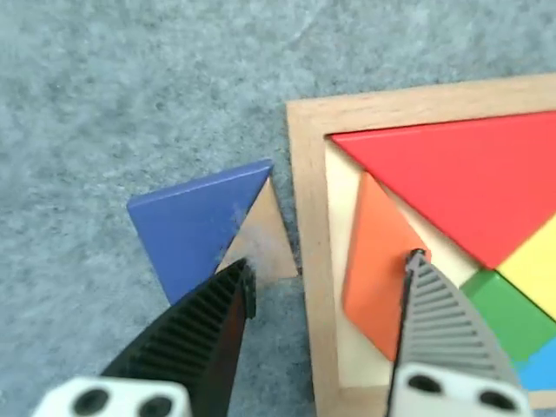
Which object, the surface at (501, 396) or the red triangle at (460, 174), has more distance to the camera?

The red triangle at (460, 174)

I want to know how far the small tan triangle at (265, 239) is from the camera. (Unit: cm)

Approximately 12.5 centimeters

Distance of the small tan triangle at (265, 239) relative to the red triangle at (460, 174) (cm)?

Approximately 6.2 centimeters

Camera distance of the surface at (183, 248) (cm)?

Approximately 12.5 centimeters

